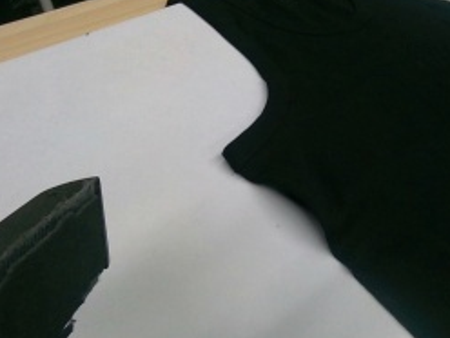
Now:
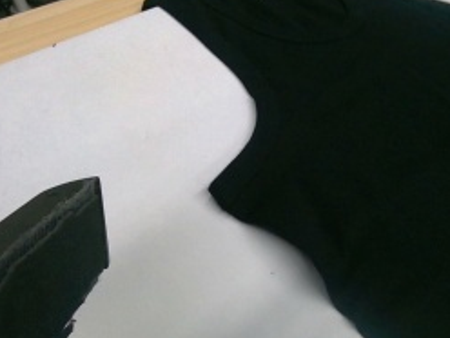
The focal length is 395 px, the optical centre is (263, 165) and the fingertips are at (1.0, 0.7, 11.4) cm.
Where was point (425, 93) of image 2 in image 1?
[426, 79]
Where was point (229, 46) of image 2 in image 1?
[244, 36]
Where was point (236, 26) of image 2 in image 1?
[252, 19]
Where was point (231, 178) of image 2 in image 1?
[243, 145]
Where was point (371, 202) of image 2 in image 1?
[371, 169]
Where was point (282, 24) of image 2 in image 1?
[293, 18]
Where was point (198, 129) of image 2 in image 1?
[214, 105]
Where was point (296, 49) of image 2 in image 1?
[306, 40]
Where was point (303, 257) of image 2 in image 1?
[306, 211]
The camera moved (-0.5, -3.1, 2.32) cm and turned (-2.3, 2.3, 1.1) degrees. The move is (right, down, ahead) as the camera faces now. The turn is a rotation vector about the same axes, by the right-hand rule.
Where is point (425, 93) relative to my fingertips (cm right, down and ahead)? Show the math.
Same point in image 1: (426, 79)
Lens distortion: small
Corrected for the turn = (426, 79) rotated by (2.3, -2.3, -1.1) degrees = (407, 61)
Disparity in y = 61 - 93 = -32 px
Pixels from centre = 61 - 165 = -104 px
Depth = (focal length × move down - pixels from centre × move ahead) / disparity = (395 × (-3.1) - (-104) × 2.32) / (-32) = (-1224.5 - (-241.28)) / (-32) = -983.22 / (-32) = 30.7 cm
Right of the camera = (x - centre x) × depth / focal length = (425 - 263) × 30.7 / 395 = 12.6 cm
Down from the camera = (y - centre y) × depth / focal length = (93 - 165) × 30.7 / 395 = -5.6 cm
Offset = (right, down, depth) - fingertips = (12.6, -5.6, 30.7) - (1.0, 0.7, 11.4) = (11.6, -6.3, 19.3) cm
Between the fingers? no
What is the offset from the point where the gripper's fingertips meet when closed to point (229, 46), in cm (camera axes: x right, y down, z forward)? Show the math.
Same point in image 1: (244, 36)
Lens distortion: small
Corrected for the turn = (244, 36) rotated by (2.3, -2.3, -1.1) degrees = (225, 18)
Disparity in y = 18 - 46 = -28 px
Pixels from centre = 18 - 165 = -147 px
Depth = (focal length × move down - pixels from centre × move ahead) / disparity = (395 × (-3.1) - (-147) × 2.32) / (-28) = (-1224.5 - (-341.04)) / (-28) = -883.46 / (-28) = 31.6 cm
Right of the camera = (x - centre x) × depth / focal length = (229 - 263) × 31.6 / 395 = -2.7 cm
Down from the camera = (y - centre y) × depth / focal length = (46 - 165) × 31.6 / 395 = -9.5 cm
Offset = (right, down, depth) - fingertips = (-2.7, -9.5, 31.6) - (1.0, 0.7, 11.4) = (-3.7, -10.2, 20.2) cm
Between the fingers? no
